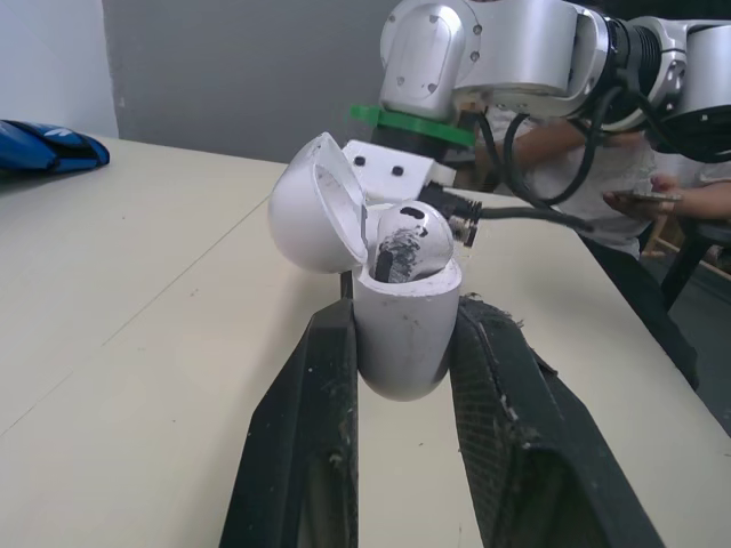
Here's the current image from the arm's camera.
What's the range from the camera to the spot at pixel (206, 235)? 426 mm
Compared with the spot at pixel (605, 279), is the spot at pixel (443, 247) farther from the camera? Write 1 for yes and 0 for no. 0
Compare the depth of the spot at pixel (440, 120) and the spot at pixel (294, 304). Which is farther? the spot at pixel (294, 304)
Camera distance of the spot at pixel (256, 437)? 62 mm
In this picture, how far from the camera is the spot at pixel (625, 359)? 330 mm
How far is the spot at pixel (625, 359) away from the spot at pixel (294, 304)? 249 mm
